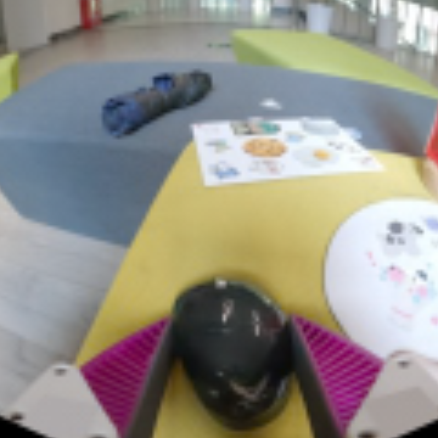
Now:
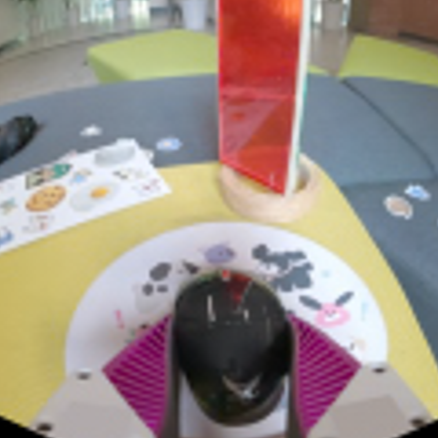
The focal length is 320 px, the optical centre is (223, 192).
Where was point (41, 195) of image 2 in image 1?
[258, 143]
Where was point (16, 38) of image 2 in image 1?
[131, 9]
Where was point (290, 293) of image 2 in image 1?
out of view
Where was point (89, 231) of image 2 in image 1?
[322, 184]
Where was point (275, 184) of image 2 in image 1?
out of view
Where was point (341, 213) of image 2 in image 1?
out of view
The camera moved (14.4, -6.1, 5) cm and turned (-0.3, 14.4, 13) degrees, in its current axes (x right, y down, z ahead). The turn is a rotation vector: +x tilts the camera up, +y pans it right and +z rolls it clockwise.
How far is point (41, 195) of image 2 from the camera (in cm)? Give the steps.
Same point in image 1: (258, 143)
Lens distortion: too large to triangulate
Estimated depth ~ 32.9 cm
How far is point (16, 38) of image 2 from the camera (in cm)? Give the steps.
Same point in image 1: (131, 9)
Lens distortion: too large to triangulate
Estimated depth ~ 478.1 cm
